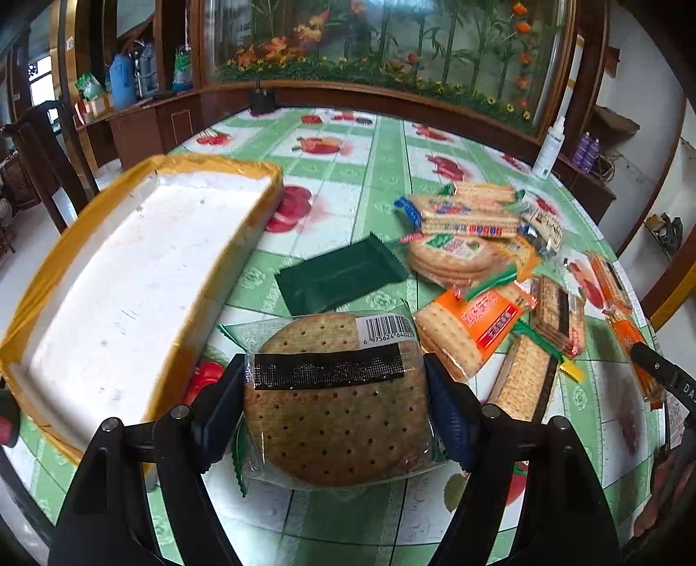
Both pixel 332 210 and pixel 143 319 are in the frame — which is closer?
pixel 143 319

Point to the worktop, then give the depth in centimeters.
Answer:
[374,174], 32.5 centimeters

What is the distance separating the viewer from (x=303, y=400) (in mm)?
93

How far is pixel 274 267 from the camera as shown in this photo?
0.687 ft

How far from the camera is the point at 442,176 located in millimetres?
351

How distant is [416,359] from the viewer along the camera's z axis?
103mm

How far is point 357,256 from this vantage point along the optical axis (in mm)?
211

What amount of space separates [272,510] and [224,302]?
13.9 cm

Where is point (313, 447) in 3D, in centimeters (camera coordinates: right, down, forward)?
(-0.8, 5.8, 8.4)

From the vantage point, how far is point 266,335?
11.2cm

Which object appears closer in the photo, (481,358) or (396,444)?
(396,444)

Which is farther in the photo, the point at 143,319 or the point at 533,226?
the point at 533,226

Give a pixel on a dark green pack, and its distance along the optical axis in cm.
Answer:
(339, 277), 19.8 cm

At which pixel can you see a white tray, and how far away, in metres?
[131,279], 0.186 metres

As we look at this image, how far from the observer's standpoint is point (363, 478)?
7.8 cm

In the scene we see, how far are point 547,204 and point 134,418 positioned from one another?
0.634 metres

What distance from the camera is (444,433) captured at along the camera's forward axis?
0.081m

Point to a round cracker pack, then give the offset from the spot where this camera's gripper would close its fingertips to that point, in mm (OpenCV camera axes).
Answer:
(335, 401), offset (1, 8, -37)

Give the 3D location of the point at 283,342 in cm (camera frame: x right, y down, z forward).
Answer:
(-2.1, 2.3, 10.8)

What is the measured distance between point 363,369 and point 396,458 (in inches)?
1.48

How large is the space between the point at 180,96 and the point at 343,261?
1437 mm
